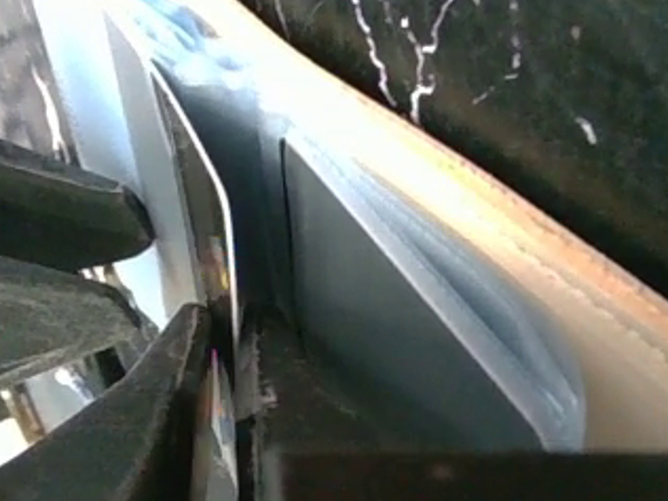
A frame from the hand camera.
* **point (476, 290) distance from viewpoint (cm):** 9.8
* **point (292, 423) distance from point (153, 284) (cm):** 10.6
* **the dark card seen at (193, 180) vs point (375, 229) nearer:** point (375, 229)
